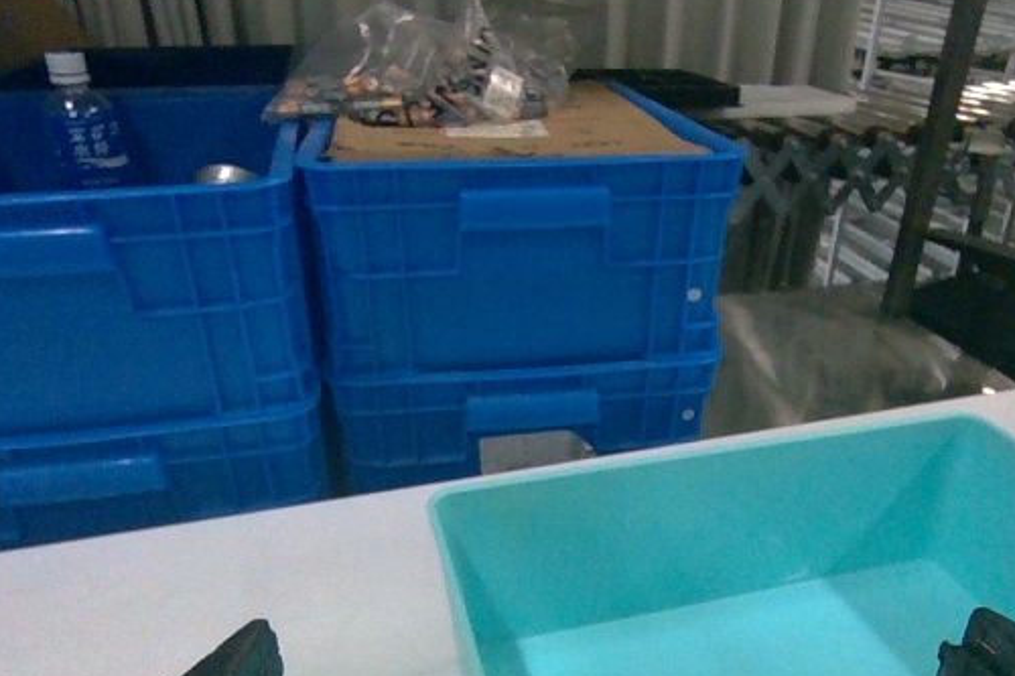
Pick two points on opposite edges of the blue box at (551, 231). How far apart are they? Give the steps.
Actual size ~ 29.8 cm
Edges: (319, 253), (726, 216)
Size in pixels = sqrt((726 - 319)**2 + (253 - 216)**2) = 409 px
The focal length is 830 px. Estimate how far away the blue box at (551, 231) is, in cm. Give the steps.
Depth = focal length * actual size / size in pixels = 830 * 29.8 / 409 = 60.5 cm
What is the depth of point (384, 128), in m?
0.700
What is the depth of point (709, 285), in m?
0.649
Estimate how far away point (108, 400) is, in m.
0.543
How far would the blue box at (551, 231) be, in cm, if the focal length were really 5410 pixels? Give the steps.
Depth = focal length * actual size / size in pixels = 5410 * 29.8 / 409 = 394.2 cm
